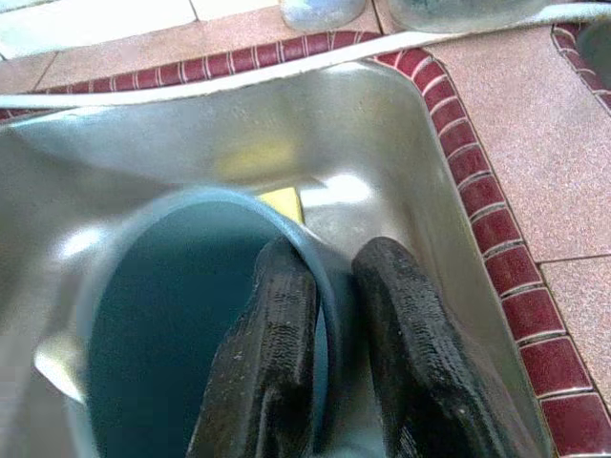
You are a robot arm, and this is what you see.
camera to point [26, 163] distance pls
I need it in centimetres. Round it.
approximately 33 cm

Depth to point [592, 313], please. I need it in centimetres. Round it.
approximately 14 cm

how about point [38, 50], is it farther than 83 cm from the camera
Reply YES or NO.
NO

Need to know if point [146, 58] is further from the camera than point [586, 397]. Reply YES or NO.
YES

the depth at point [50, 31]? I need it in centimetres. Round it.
approximately 34 cm

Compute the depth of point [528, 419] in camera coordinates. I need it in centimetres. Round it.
approximately 14 cm

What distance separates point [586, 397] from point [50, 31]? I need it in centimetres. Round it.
approximately 45 cm

